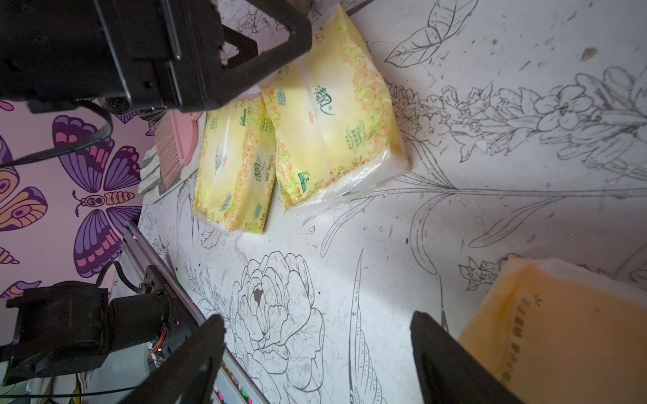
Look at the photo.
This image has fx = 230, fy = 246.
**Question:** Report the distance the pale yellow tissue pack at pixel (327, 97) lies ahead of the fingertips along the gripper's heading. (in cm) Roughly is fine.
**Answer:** 12 centimeters

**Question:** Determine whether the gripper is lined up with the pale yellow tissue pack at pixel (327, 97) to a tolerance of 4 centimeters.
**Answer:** no

